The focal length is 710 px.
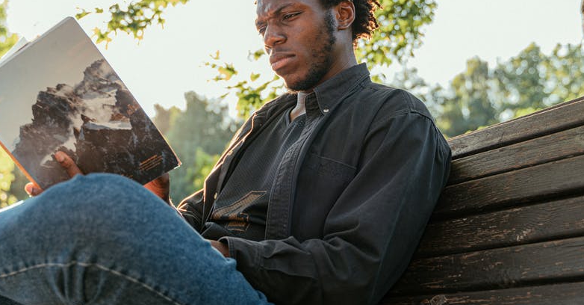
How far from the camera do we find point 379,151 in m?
1.88

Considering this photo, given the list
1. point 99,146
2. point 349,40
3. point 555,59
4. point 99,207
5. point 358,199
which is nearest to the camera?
point 99,207

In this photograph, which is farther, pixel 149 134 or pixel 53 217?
pixel 149 134

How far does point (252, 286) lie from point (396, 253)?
1.27 feet

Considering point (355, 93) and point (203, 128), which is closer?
point (355, 93)

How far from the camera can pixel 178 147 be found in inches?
1766

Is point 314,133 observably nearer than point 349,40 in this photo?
Yes

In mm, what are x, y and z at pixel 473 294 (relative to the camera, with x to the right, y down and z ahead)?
(464, 364, 1856)

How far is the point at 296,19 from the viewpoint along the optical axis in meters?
2.55

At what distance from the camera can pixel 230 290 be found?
4.99 feet

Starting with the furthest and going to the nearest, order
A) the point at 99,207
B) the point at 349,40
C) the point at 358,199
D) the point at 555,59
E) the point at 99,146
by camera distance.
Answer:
the point at 555,59 → the point at 349,40 → the point at 99,146 → the point at 358,199 → the point at 99,207

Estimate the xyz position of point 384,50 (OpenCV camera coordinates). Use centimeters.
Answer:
(76, -84, 584)

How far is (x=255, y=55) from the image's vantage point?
5.41 meters

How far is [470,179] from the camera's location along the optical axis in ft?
6.97

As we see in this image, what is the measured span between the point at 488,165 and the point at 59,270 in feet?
4.19

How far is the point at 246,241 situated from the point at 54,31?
0.92 metres

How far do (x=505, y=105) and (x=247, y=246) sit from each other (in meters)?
49.8

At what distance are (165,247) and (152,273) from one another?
6 cm

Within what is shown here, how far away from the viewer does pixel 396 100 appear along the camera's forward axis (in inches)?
81.8

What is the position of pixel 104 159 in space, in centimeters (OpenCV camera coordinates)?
(-58, 2, 219)

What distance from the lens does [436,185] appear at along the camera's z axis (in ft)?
6.73

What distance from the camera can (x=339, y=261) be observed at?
5.52ft

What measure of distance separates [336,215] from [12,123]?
1.02 m
